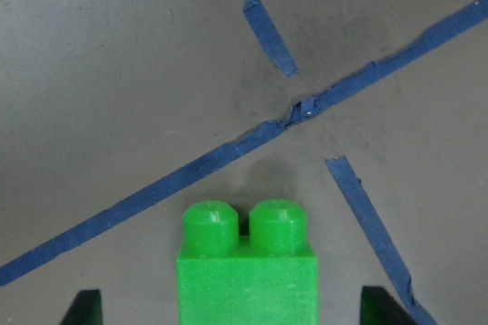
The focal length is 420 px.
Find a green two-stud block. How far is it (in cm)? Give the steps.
Location: (251, 286)
Edges: (177, 268), (318, 268)
Apparent span = 318 - 177 = 141 px
Real span ≈ 6.2 cm
Distance = focal length * real span / apparent span = 420 * 6.2 / 141 = 18.5 cm
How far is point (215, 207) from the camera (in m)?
0.20
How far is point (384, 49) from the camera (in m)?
0.20
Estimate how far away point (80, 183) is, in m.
0.22
